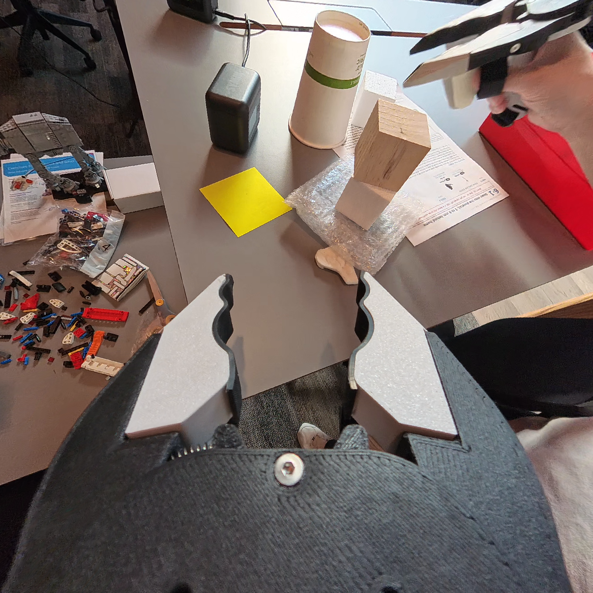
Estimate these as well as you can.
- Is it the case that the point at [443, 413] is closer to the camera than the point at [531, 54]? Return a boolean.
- True
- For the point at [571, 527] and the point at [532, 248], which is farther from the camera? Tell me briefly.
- The point at [532, 248] is deeper.
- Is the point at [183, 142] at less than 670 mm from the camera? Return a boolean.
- True
